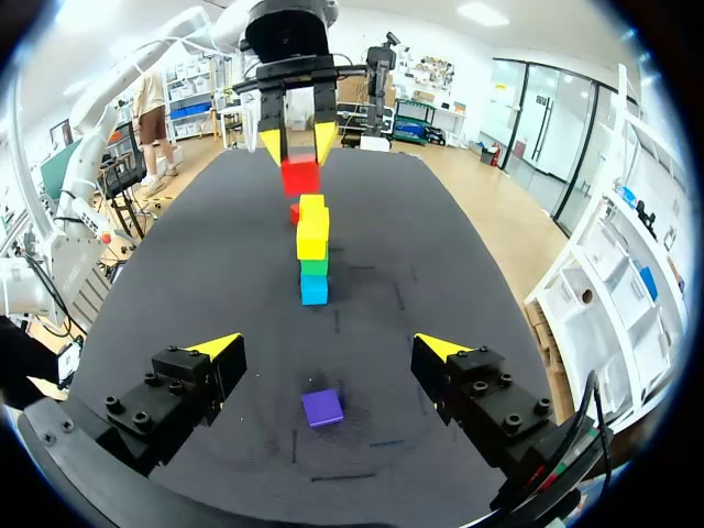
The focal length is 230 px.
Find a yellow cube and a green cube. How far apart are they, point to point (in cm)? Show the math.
Yellow cube: pixel (311, 233), depth ≈ 24.0 cm
Green cube: pixel (316, 268), depth ≈ 25.8 cm
Offset in the image plane ≈ 3.8 cm
Depth offset = 25.8 - 24.0 = 1.8 cm
Straight-line distance = sqrt(offset in the image plane^2 + depth offset^2) = sqrt(3.8^2 + 1.8^2) = 4.2 cm
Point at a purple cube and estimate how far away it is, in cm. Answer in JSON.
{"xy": [323, 411], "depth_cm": 16.4}
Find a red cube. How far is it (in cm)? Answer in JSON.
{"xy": [299, 169], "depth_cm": 18.7}
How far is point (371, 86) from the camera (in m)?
2.040
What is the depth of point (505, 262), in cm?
153.9
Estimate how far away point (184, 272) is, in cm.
29.8
